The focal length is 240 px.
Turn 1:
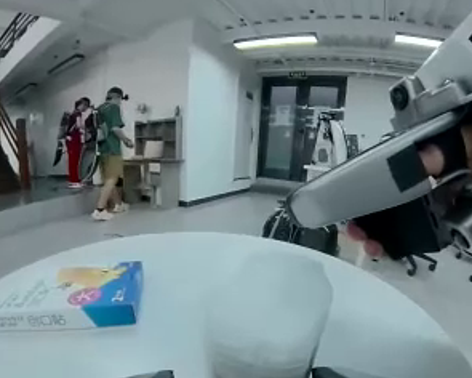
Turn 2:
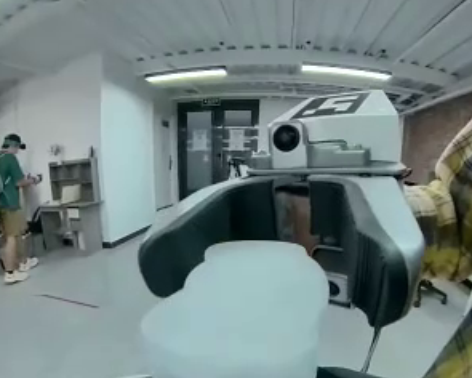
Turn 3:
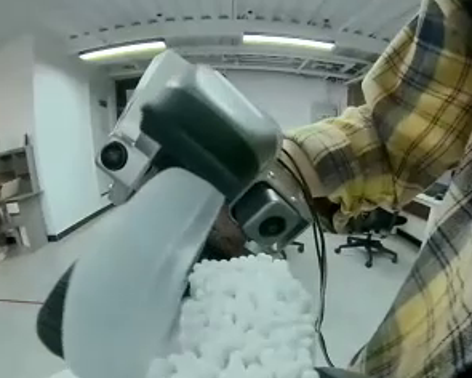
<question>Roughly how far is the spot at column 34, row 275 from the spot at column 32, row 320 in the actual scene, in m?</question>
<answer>0.80 m.</answer>
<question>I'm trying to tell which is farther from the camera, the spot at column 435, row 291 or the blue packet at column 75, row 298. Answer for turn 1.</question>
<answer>The spot at column 435, row 291.</answer>
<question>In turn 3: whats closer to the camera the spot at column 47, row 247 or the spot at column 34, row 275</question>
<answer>The spot at column 34, row 275.</answer>
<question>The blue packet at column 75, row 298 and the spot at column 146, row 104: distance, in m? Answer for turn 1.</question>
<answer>3.92 m.</answer>
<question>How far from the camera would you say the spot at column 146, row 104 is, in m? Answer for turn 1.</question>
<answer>3.63 m.</answer>
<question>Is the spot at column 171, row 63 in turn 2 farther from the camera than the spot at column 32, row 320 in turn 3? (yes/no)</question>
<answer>Yes.</answer>
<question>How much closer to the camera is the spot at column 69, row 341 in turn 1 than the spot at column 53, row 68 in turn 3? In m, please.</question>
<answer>2.75 m.</answer>
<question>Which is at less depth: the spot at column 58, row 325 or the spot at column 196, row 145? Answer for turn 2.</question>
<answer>The spot at column 58, row 325.</answer>
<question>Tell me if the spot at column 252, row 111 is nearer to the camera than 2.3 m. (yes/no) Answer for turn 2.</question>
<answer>No.</answer>
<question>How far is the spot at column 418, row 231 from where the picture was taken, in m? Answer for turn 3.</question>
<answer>2.68 m.</answer>
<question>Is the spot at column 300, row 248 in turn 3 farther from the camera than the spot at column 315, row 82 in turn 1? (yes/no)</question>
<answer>No.</answer>
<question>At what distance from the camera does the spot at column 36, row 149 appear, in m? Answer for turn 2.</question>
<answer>3.16 m.</answer>
